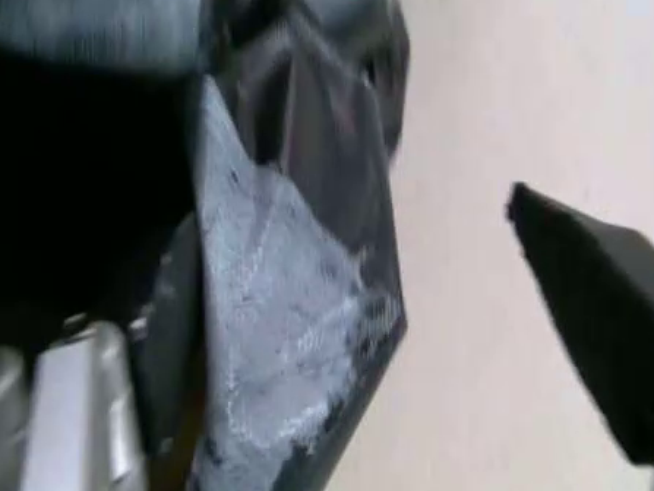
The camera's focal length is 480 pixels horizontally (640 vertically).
viewer distance to the spot at pixel [506, 98] (inches): 12.2
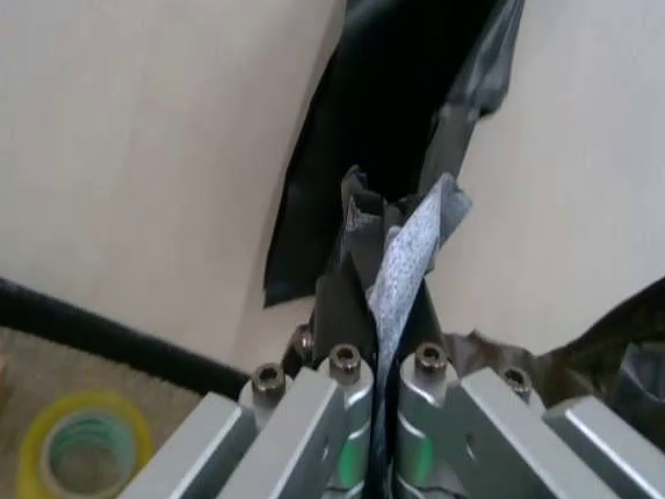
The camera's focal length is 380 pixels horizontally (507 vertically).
viewer distance to the spot at pixel [209, 168] (inches): 16.9
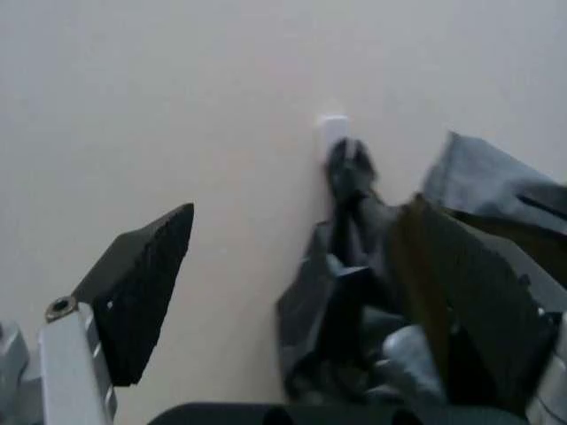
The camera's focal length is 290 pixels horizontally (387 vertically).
viewer distance to the spot at pixel [505, 85] (inches): 22.7
